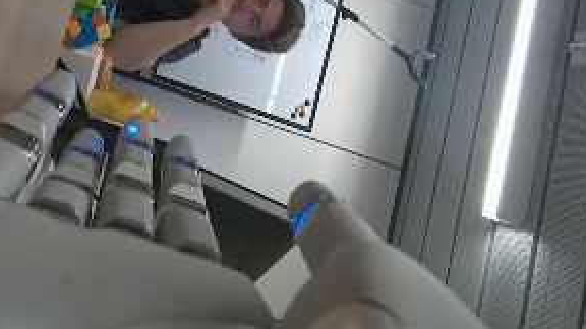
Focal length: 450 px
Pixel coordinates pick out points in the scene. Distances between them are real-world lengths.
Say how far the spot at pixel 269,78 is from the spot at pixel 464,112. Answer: Around 0.91 metres
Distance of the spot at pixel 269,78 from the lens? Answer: Around 2.07 metres
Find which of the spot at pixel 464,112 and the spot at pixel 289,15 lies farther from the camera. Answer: The spot at pixel 464,112
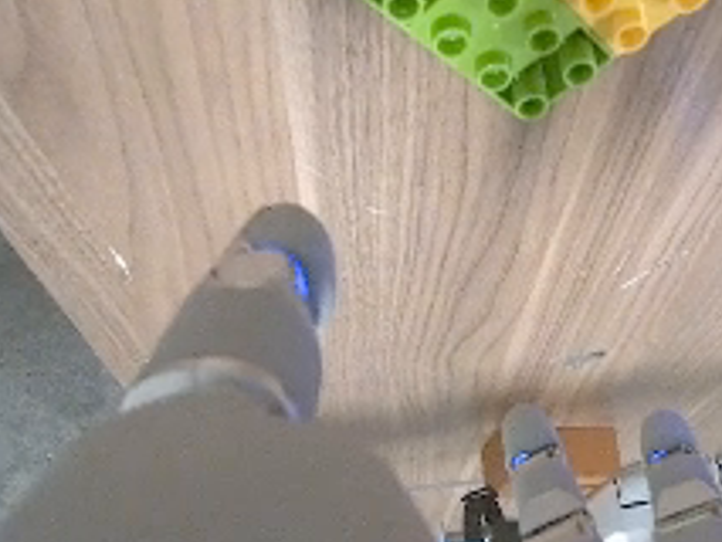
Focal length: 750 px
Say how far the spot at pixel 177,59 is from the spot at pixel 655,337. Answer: Around 0.30 metres
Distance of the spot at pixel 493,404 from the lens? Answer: Around 0.50 metres
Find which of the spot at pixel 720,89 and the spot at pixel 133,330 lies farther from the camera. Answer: The spot at pixel 133,330
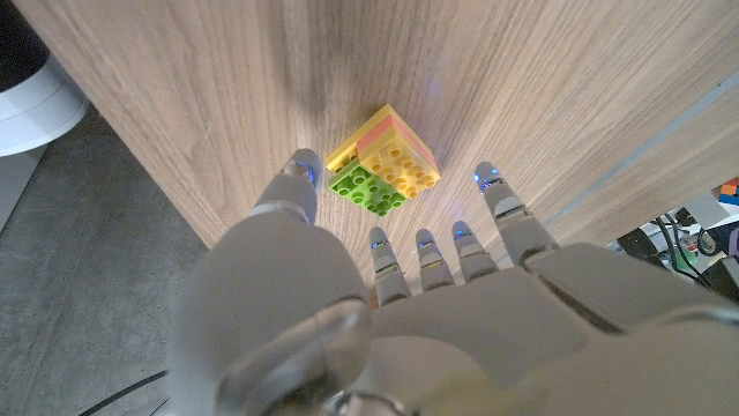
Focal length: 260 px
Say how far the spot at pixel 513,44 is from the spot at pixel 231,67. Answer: Around 0.17 metres
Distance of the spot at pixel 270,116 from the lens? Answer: Around 0.17 metres
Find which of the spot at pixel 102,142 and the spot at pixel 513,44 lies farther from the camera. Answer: The spot at pixel 102,142
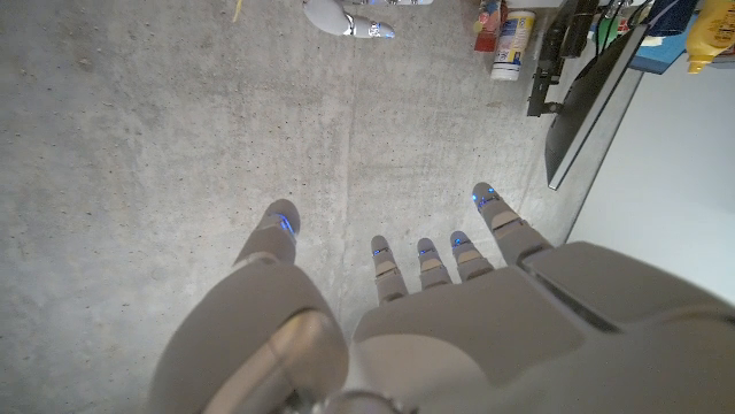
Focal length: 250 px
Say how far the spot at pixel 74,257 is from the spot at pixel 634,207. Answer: Around 2.76 metres
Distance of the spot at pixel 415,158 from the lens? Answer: Around 1.10 metres
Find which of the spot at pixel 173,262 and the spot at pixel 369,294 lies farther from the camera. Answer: The spot at pixel 369,294
